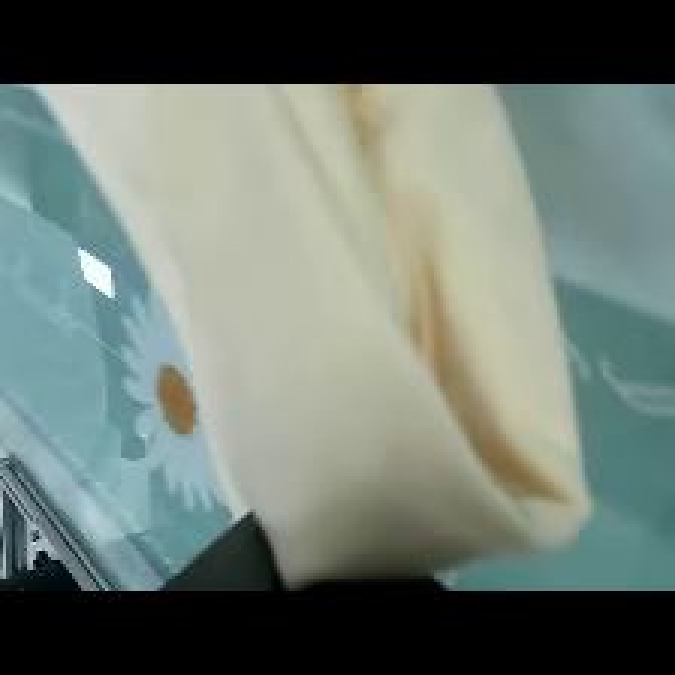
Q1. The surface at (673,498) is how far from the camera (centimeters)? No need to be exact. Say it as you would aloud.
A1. Nineteen centimetres

